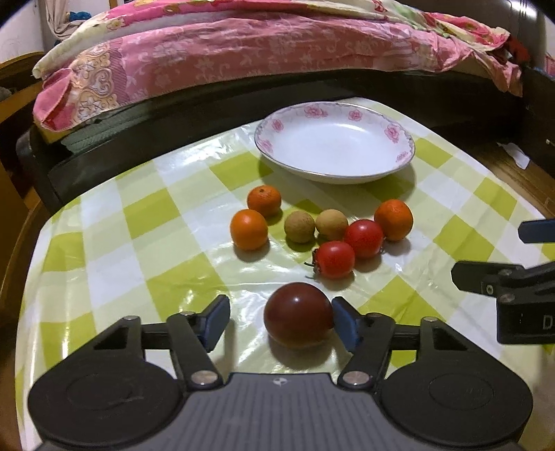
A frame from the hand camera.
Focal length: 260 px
the flowered plate located at [336, 143] is the destination; in depth from the camera, the orange located at [394, 215] goes farther
Toward the flowered plate located at [336, 143], the red cherry tomato located at [334, 257] must move in the image in this vertical direction: up.
toward the red cherry tomato located at [334, 257], the camera-relative depth direction for the flowered plate located at [336, 143]: closer
